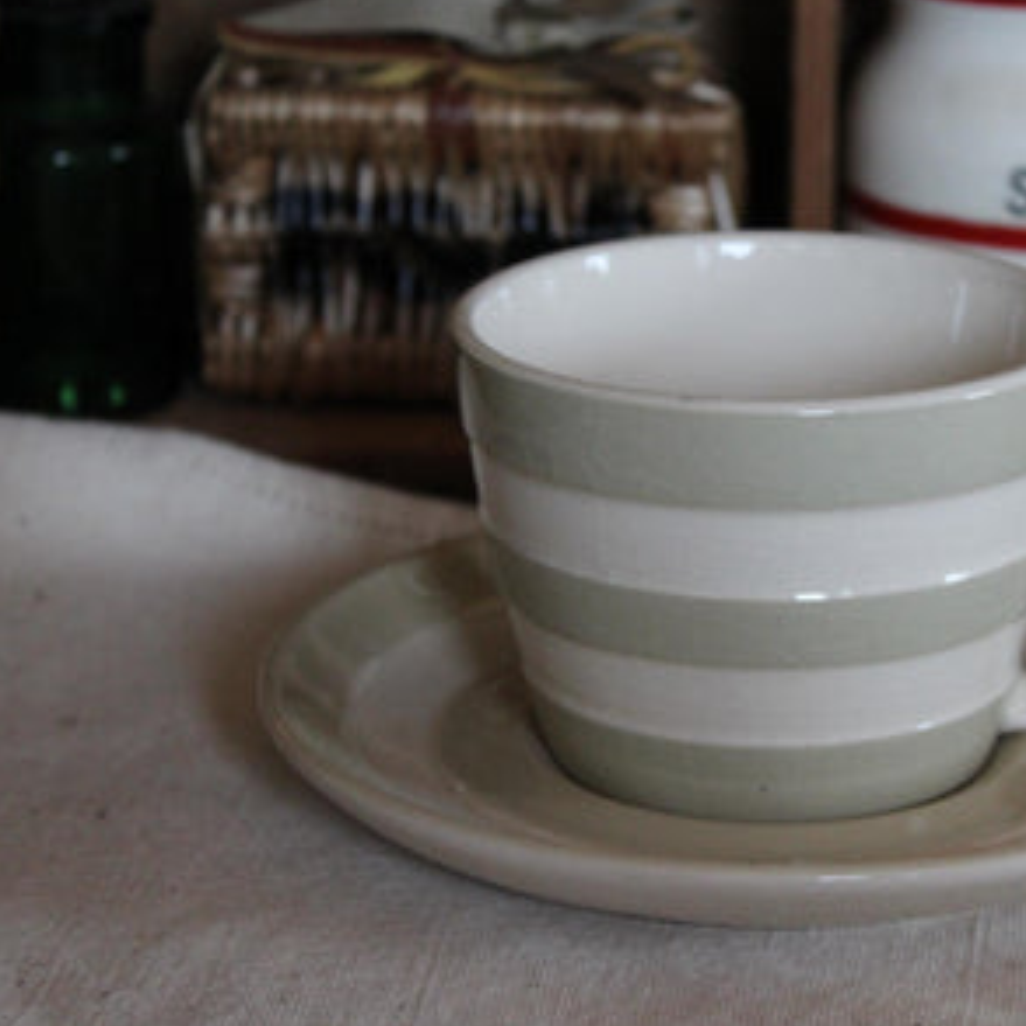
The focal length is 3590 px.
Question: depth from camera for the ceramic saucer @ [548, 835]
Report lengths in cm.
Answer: roughly 56.3 cm

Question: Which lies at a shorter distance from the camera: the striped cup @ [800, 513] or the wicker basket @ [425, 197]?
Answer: the striped cup

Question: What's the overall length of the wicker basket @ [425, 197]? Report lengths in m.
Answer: roughly 0.123 m

